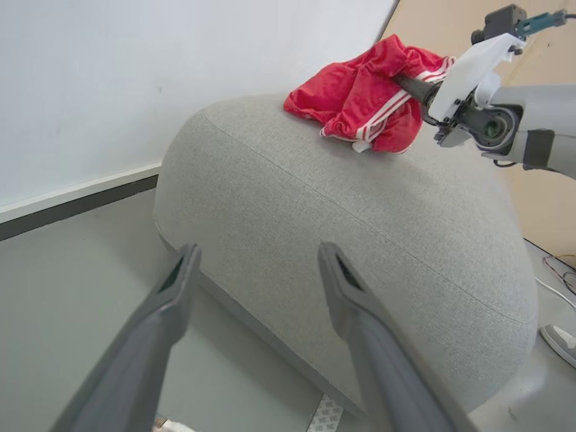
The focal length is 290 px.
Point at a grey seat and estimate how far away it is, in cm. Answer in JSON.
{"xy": [348, 204], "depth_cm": 35.2}
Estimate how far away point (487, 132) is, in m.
0.30
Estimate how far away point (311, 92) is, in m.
0.44
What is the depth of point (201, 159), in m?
0.41
